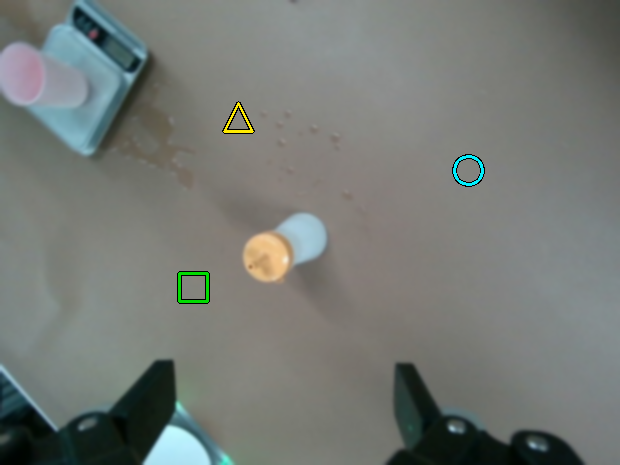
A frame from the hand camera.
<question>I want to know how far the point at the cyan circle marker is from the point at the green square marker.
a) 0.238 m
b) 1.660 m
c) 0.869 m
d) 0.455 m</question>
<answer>d) 0.455 m</answer>
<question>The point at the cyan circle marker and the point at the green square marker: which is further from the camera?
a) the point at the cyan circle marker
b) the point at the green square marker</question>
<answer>b) the point at the green square marker</answer>
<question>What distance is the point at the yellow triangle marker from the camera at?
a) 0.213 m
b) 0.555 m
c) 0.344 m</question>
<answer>b) 0.555 m</answer>
